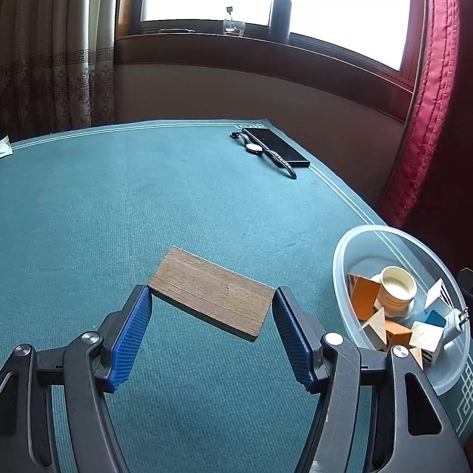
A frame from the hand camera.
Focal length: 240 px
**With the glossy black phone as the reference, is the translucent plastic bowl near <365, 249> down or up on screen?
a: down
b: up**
a

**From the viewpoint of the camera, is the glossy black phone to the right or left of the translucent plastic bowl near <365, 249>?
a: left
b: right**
a

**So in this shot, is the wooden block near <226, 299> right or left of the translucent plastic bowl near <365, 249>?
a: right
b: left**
b

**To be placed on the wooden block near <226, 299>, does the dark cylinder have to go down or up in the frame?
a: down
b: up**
a

